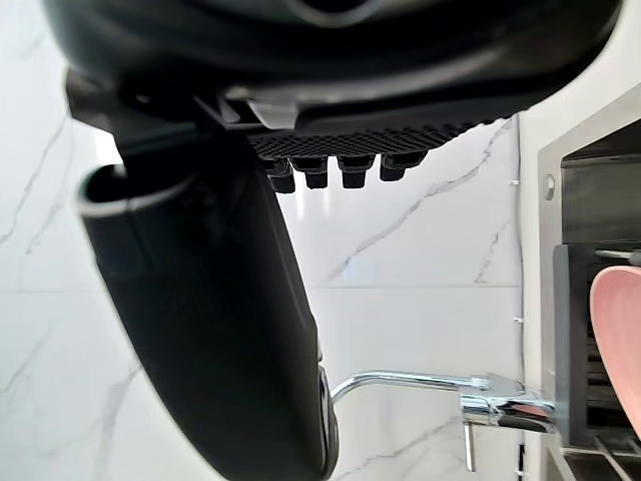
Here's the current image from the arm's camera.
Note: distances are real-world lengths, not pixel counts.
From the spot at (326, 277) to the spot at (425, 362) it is 222 millimeters.
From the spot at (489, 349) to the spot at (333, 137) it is 517 millimeters.
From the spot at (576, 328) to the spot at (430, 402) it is 296 millimeters.
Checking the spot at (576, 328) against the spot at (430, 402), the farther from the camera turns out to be the spot at (430, 402).
